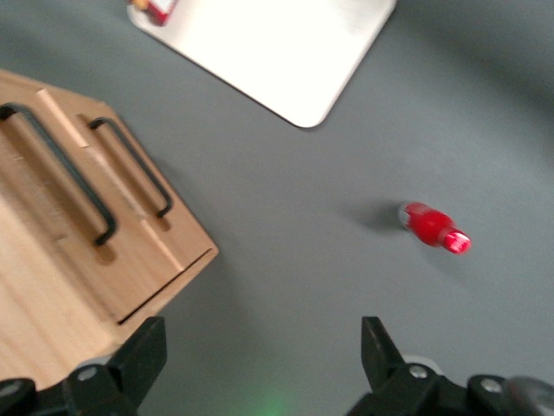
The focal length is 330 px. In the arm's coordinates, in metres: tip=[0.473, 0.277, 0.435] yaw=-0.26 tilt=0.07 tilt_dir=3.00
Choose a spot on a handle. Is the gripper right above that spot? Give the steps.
Handle: pixel (10, 108)
Spot straight below the gripper: (295, 203)
Error right in the picture: about -0.273 m
Error up in the picture: about 0.132 m
Picture right, in the arm's axes = (cos(yaw), sin(yaw)) = (cos(-0.26), sin(-0.26)) = (0.966, -0.257)
Picture up, in the arm's axes = (-sin(yaw), cos(yaw)) = (0.257, 0.966)
Move = error right * picture right + error up * picture up = -0.273 * (0.966, -0.257) + 0.132 * (0.257, 0.966) = (-0.230, 0.198) m
Target = tip + move = (0.473, 0.277) + (-0.230, 0.198) = (0.243, 0.475) m
Distance to move = sqrt((-0.230)^2 + 0.198^2) = 0.303 m
Lined up (within 0.02 m)? 0.303 >= 0.02, so no
